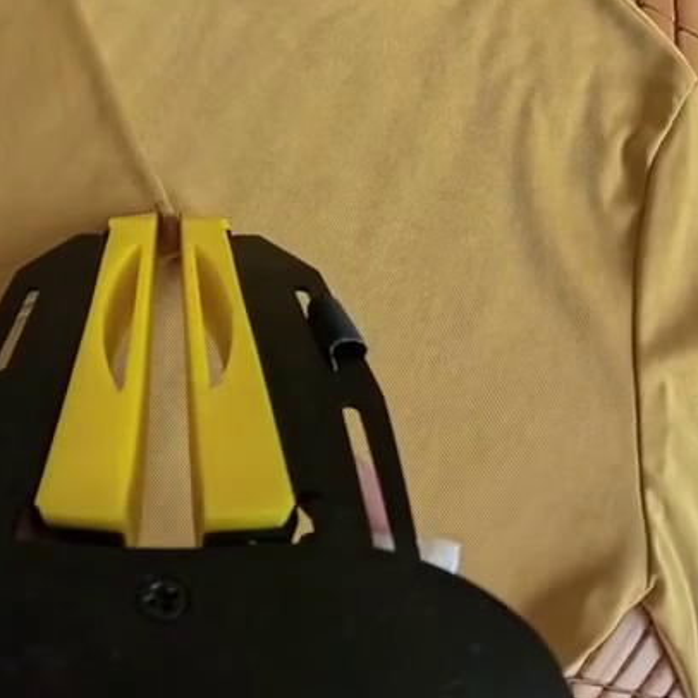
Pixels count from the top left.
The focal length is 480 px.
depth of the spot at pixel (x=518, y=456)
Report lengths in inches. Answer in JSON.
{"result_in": 7.1}
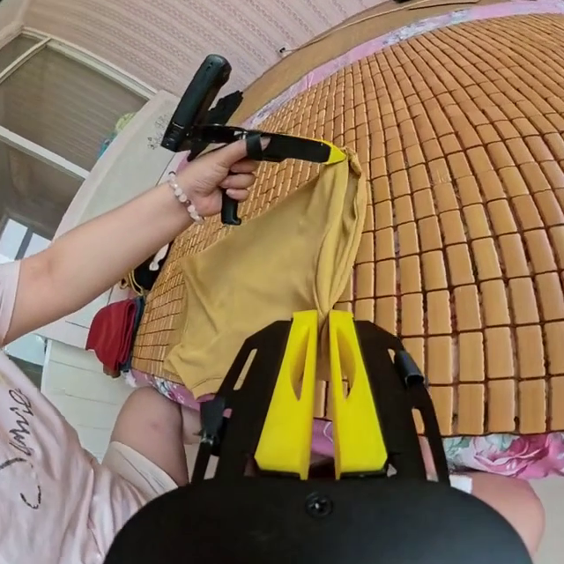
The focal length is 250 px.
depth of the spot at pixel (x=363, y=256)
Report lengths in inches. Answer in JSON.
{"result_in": 10.5}
